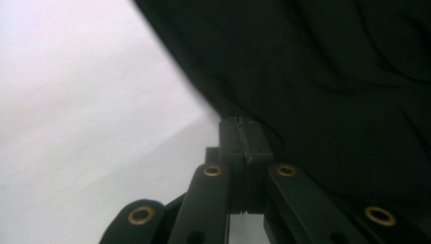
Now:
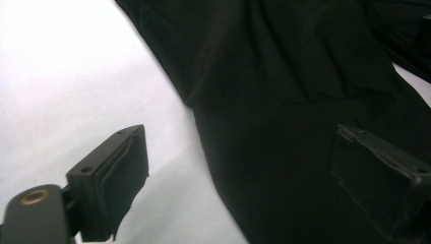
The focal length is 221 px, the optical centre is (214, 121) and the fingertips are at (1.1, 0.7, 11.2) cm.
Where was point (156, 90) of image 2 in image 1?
[155, 74]
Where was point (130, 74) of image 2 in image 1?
[125, 55]
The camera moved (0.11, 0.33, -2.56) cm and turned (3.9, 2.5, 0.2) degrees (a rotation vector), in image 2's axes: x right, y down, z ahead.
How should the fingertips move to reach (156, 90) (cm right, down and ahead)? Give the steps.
Same point in image 1: (155, 74)
Lens distortion: small, but the shift is too small to rely on once the turn is undone
Depth ≈ 15.2 cm
Right of the camera = (x − centre x) × depth ÷ focal length = (156 − 214) × 15.2 ÷ 221 = -4.0 cm
Down from the camera = (y − centre y) × depth ÷ focal length = (90 − 121) × 15.2 ÷ 221 = -2.1 cm
From the fingertips = (right, down, depth) − fingertips = (-4.0, -2.1, 15.2) − (1.1, 0.7, 11.2) = (-5.1, -2.8, 4.0) cm
Between the fingers? no
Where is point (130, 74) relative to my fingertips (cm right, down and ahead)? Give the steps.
Same point in image 1: (125, 55)
Lens distortion: small
Corrected for the turn = (125, 55) rotated by (-3.9, -2.5, -0.2) degrees = (115, 70)
Parallax in x = 115 − 130 = -15 px
Pixels from centre = 115 − 214 = -99 px
Depth = (focal length × move right − pixels from centre × move ahead) ÷ parallax = (221 × 0.11 − (-99) × (-2.56)) ÷ (-15) = (24.31 − 253.44) ÷ (-15) = -229.13 ÷ (-15) = 15.3 cm
Right of the camera = (x − centre x) × depth ÷ focal length = (130 − 214) × 15.3 ÷ 221 = -5.8 cm
Down from the camera = (y − centre y) × depth ÷ focal length = (74 − 121) × 15.3 ÷ 221 = -3.3 cm
From the fingertips = (right, down, depth) − fingertips = (-5.8, -3.3, 15.3) − (1.1, 0.7, 11.2) = (-6.9, -4.0, 4.1) cm
Between the fingers? no
